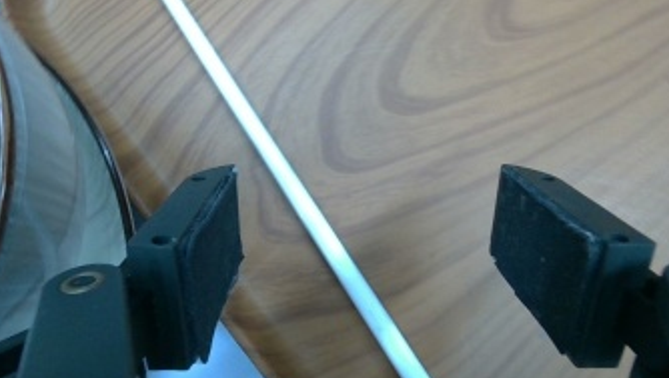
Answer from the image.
1. Pixel (x=161, y=213) and pixel (x=311, y=127): which one is nearer to the camera?
pixel (x=161, y=213)
2. Report the depth value at pixel (x=249, y=333). I need it in inches.
roughly 5.0 inches
3. Looking at this photo, what's the depth of pixel (x=649, y=223) (inches)?
roughly 5.4 inches
4. Distance from pixel (x=105, y=123) to pixel (x=101, y=57) (inches)?
roughly 0.9 inches
5. What's the distance from my viewpoint to pixel (x=105, y=123) (inches)?
roughly 5.5 inches
6. What's the camera's distance to pixel (x=355, y=119) (inches)?
roughly 5.5 inches
